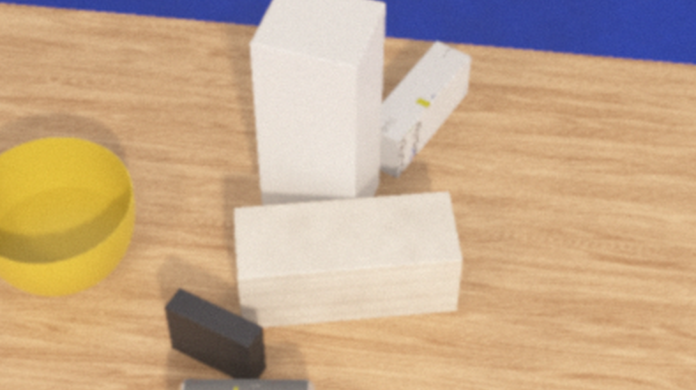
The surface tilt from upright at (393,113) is 90°.
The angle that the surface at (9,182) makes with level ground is 79°.
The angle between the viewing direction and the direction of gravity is 40°.
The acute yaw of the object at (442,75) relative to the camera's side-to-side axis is 57°.
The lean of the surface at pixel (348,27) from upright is 90°.
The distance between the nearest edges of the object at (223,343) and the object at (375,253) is 1 in.
